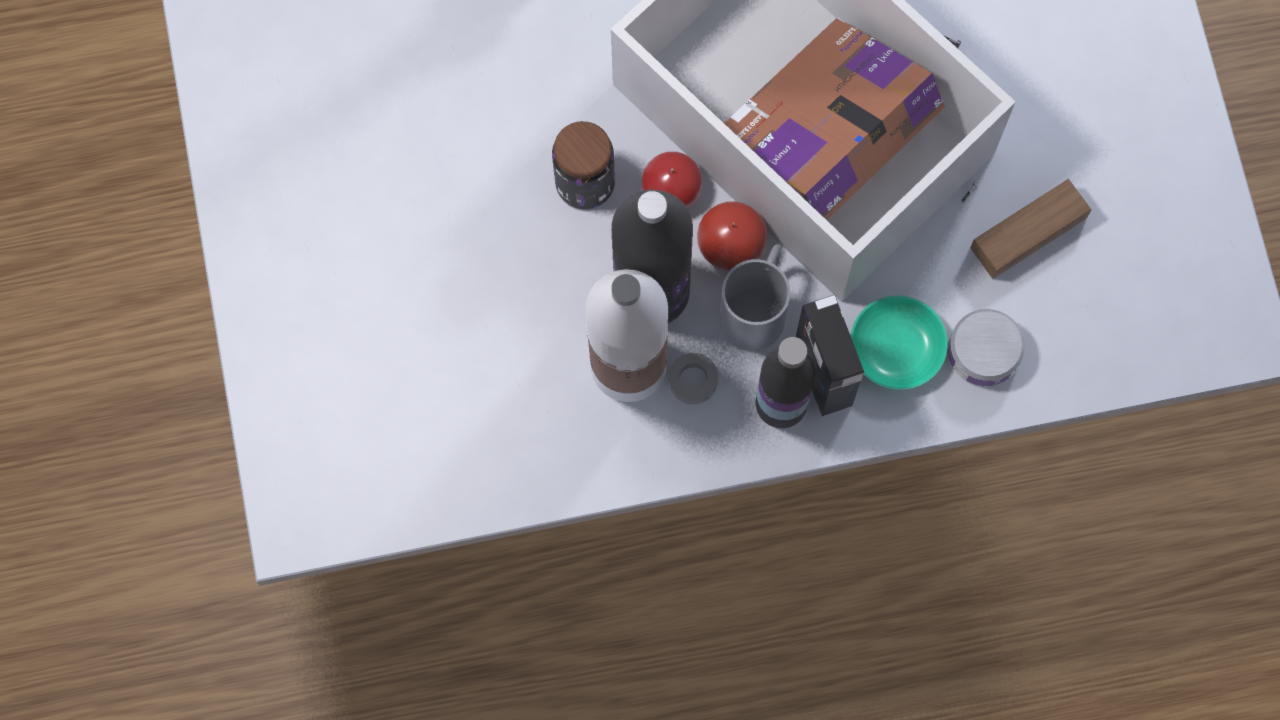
### Work out how far the bottle seen at <627, 334> is from the block seen at <1030, 228>.
(A) 0.5 meters
(B) 1.1 meters
(A) 0.5 meters

### The block seen at <1030, 228> is how far from the camera?
(A) 1.6 meters
(B) 0.9 meters
(C) 2.8 meters
(C) 2.8 meters

### Give the depth of the jar seen at <583, 165> relative to the camera.
(A) 2.7 meters
(B) 1.5 meters
(C) 8.6 meters
(D) 4.8 meters
(A) 2.7 meters

### I want to know how far the can seen at <986, 347> is from the camera.
(A) 2.7 meters
(B) 5.9 meters
(C) 12.7 meters
(A) 2.7 meters

### Give the depth of the point at <972, 342> relative to the camera.
(A) 0.9 meters
(B) 4.8 meters
(C) 1.6 meters
(D) 2.7 meters
(D) 2.7 meters

### The point at <607, 175> to the can seen at <986, 347>, how far?
(A) 0.2 meters
(B) 0.1 meters
(C) 0.5 meters
(C) 0.5 meters

### Q: distance between the point at <806, 596> and the jar seen at <583, 165>?
(A) 0.9 meters
(B) 1.8 meters
(A) 0.9 meters

